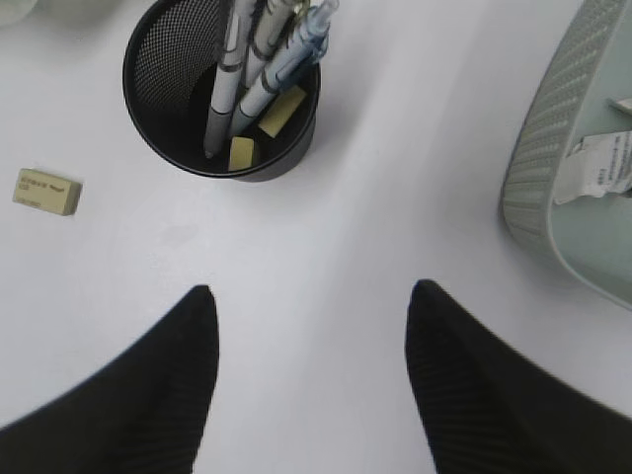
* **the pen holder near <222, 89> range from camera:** 23cm
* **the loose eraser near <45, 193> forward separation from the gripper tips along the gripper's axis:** 18cm
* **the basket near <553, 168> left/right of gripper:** Right
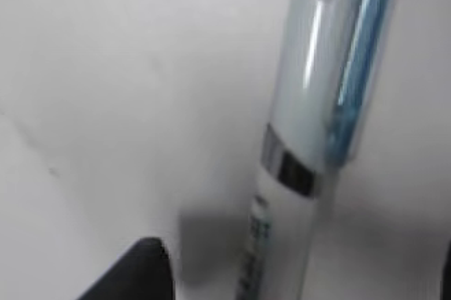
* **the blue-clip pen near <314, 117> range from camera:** 11cm
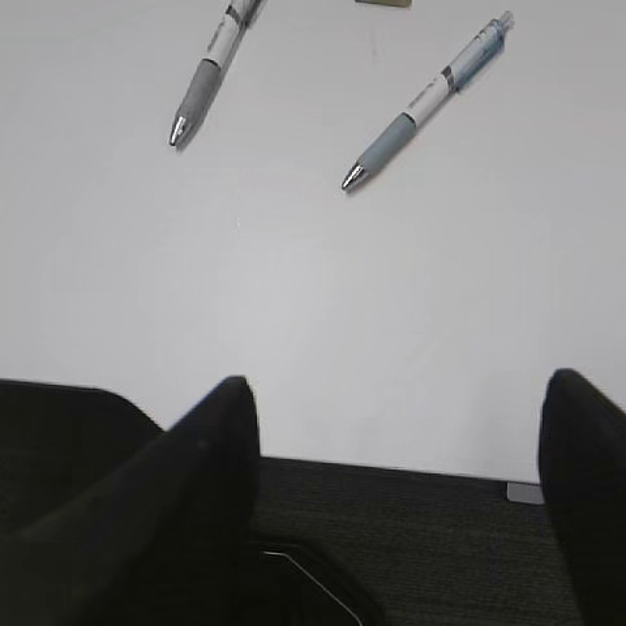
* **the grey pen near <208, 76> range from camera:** 36cm
